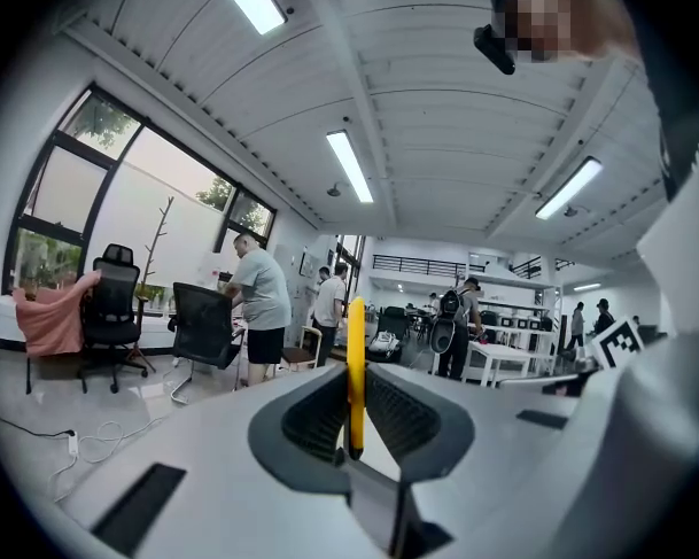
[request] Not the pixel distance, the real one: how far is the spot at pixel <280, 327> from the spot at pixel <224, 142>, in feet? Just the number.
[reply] 8.2
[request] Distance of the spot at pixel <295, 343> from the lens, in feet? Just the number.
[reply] 10.7
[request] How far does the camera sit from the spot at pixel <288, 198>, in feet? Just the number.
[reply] 10.0
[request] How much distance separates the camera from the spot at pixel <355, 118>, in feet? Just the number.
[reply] 4.8
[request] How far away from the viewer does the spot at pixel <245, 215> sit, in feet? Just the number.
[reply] 8.9
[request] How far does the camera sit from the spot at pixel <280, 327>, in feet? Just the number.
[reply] 4.6
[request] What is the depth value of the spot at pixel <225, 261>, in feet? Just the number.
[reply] 8.3
